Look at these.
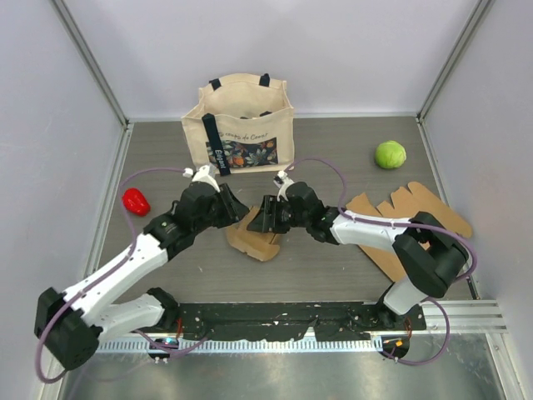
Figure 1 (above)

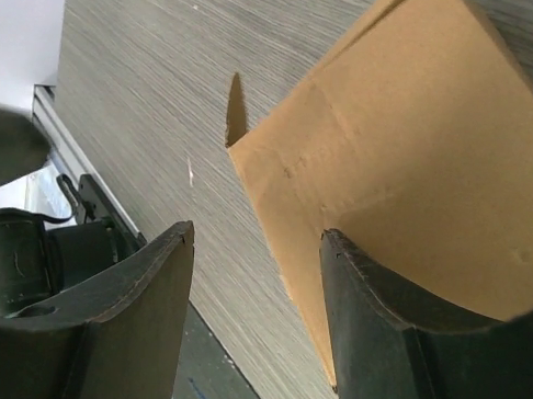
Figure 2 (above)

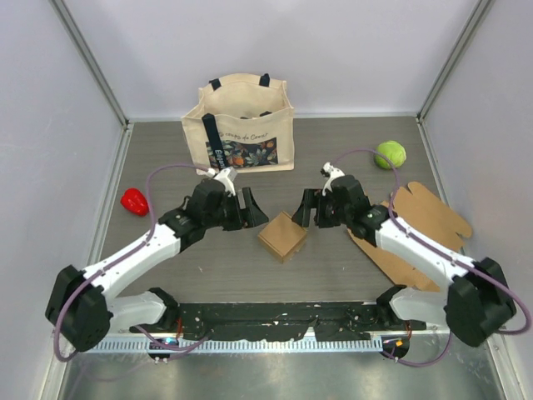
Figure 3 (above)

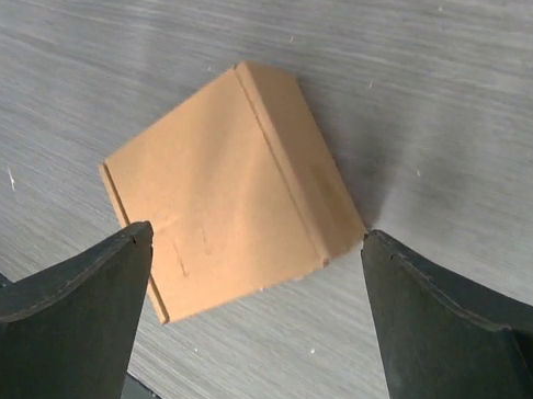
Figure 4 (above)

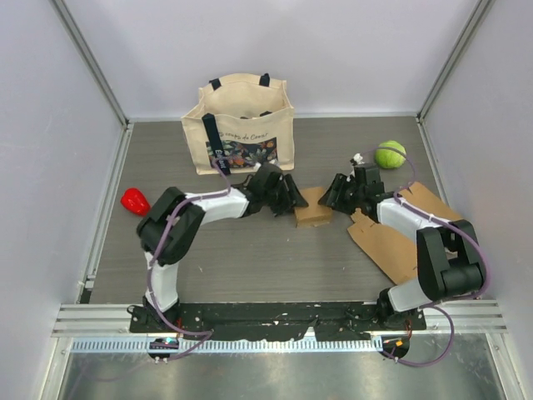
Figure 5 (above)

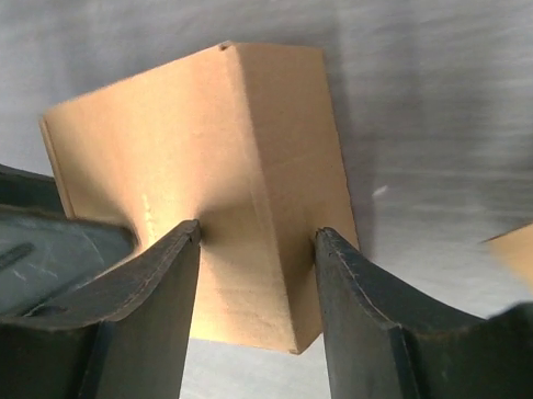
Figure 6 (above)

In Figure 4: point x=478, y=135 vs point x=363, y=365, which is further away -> point x=363, y=365
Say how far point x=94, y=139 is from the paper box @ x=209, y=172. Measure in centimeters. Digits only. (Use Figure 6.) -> 5.8
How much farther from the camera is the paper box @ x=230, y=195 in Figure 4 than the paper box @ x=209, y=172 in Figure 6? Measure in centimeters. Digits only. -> 6.5
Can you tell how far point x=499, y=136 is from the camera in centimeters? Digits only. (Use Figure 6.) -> 14.6
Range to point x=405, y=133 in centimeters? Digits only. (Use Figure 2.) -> 13.5
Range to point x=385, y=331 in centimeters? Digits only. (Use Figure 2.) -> 7.2
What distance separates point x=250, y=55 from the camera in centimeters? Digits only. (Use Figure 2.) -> 27.7
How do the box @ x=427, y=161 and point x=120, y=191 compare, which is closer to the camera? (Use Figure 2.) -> box @ x=427, y=161
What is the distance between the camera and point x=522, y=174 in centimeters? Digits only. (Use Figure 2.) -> 11.6
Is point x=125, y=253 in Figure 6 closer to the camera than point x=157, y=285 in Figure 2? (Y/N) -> N
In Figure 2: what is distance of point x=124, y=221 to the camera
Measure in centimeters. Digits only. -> 44.4
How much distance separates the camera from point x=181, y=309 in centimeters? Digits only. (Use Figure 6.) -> 11.9
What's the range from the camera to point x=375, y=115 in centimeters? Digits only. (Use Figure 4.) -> 23.0
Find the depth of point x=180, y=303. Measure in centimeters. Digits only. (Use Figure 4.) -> 23.3
